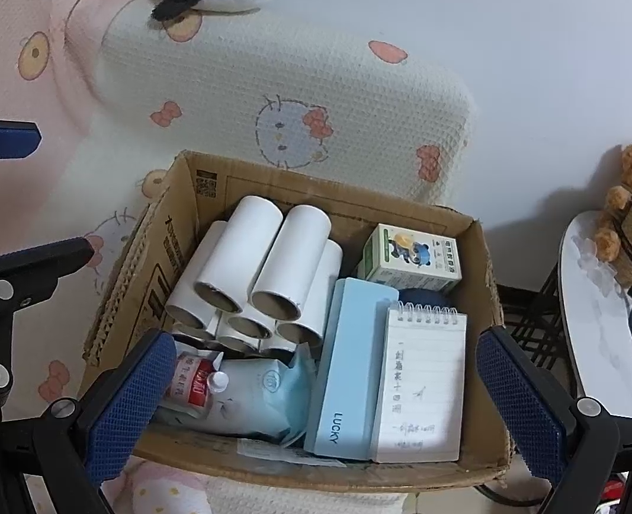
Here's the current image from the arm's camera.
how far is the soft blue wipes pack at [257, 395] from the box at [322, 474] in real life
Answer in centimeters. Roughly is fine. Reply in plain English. Straight line: 11 centimeters.
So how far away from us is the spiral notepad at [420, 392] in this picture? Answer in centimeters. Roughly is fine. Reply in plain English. 28 centimeters.
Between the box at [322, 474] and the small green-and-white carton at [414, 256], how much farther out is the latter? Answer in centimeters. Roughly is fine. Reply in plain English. Looks like 12 centimeters.
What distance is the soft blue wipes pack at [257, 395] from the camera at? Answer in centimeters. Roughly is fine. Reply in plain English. That's 31 centimeters.
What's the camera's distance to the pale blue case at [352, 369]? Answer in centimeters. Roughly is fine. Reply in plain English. Close to 29 centimeters.
